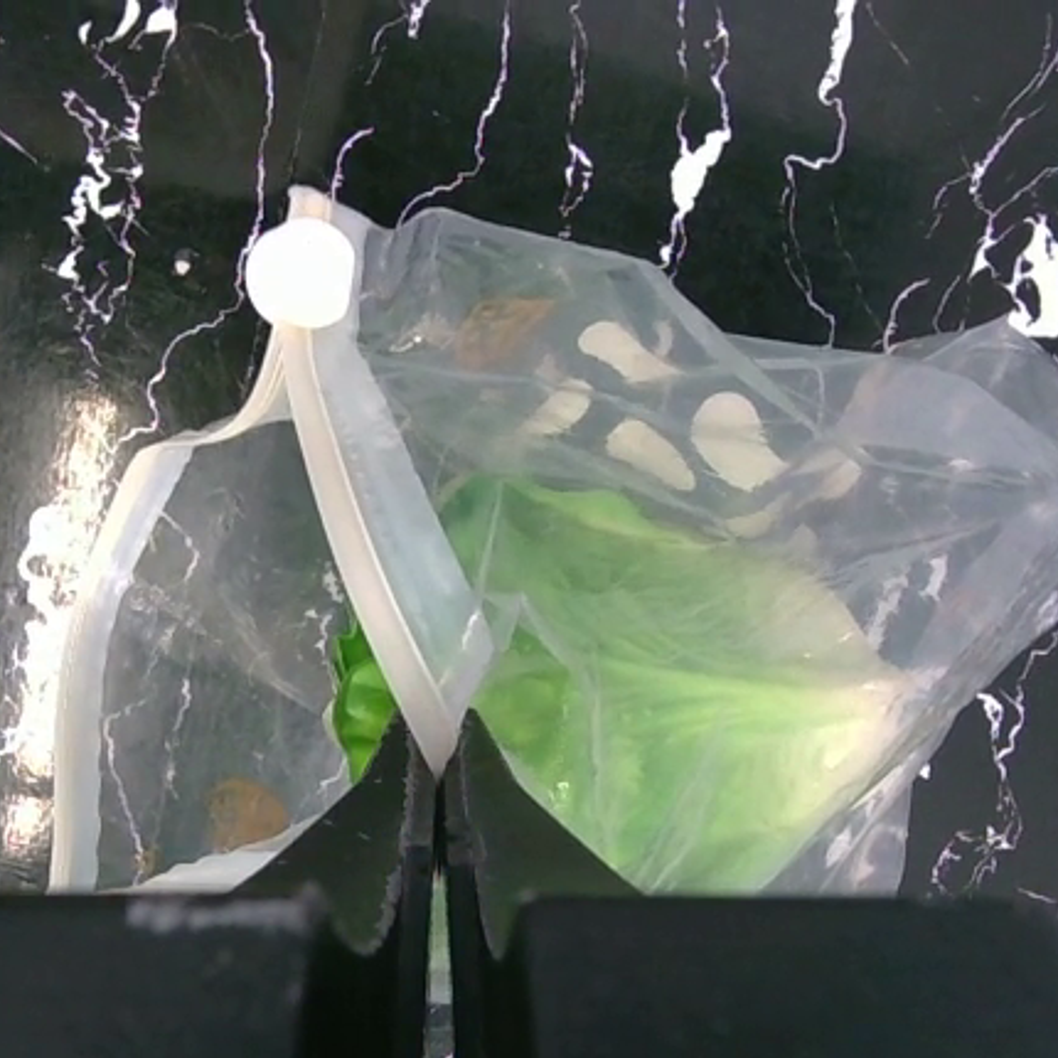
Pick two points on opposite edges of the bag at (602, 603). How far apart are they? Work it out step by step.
Physical span ≈ 31.9 cm
Endpoints: (107, 525), (999, 666)
Span in the image = √((999 - 107)² + (666 - 525)²) = 903 px
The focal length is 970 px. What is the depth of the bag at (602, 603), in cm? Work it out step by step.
Distance = focal length · physical span / span in the image = 970 · 31.9 / 903 = 34.3 cm
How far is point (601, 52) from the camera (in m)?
0.30
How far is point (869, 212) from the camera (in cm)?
31.5
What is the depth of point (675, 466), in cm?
32.6
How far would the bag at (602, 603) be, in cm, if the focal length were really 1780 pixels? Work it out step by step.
Distance = focal length · physical span / span in the image = 1780 · 31.9 / 903 = 62.9 cm
